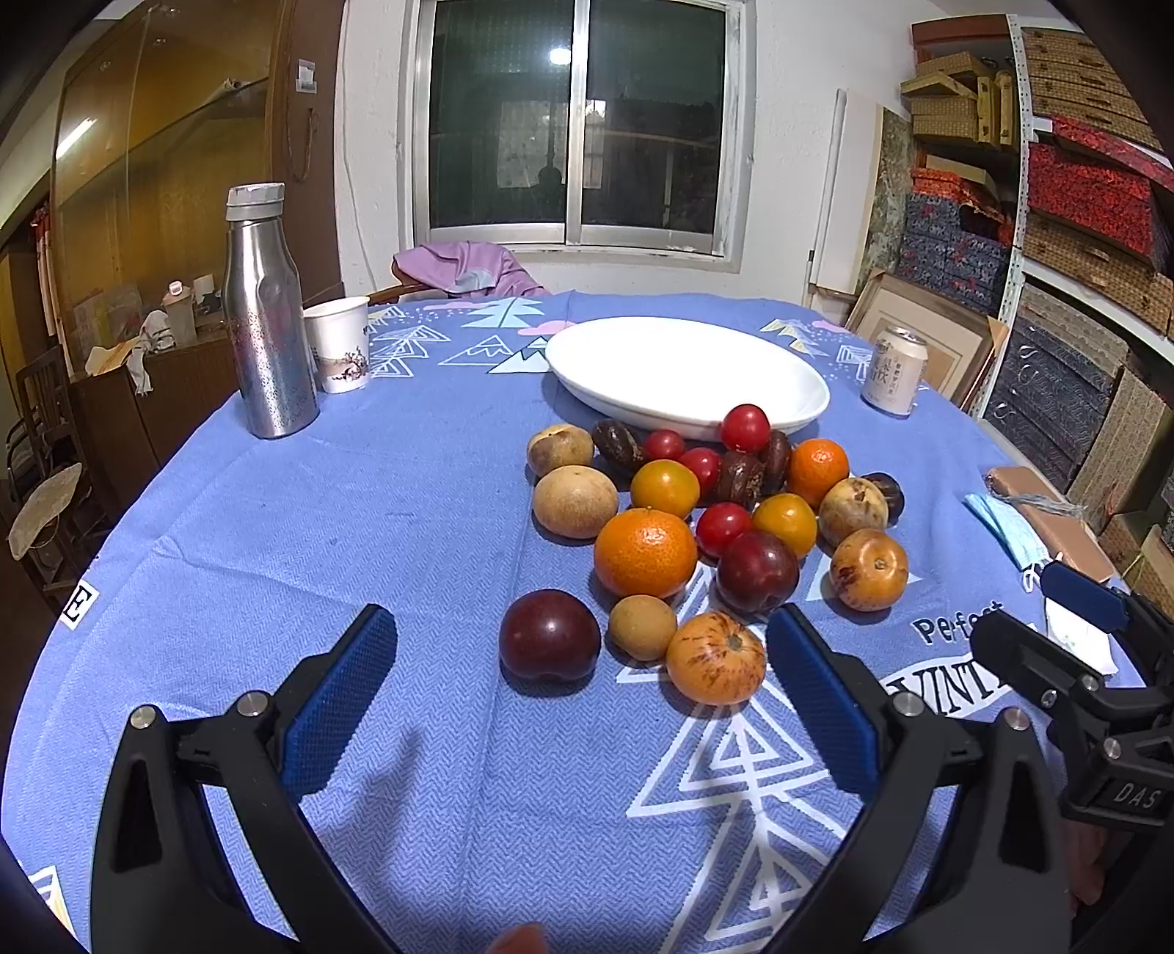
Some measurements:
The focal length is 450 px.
(1) Which sits closer to the frame's right border: the steel bottle at (266, 316) or the dark plum?
Solution: The dark plum
(2) Is a leftward move in the image the correct choice for getting from the dark plum to the steel bottle at (266, 316)?
Solution: Yes
(3) If the image were displayed upside down on a monitor, which of the steel bottle at (266, 316) or the dark plum would a viewer see further up the screen?
Solution: The dark plum
(4) When a scanner sweeps this picture from top to bottom, does it reach the steel bottle at (266, 316) later than the dark plum?
Solution: No
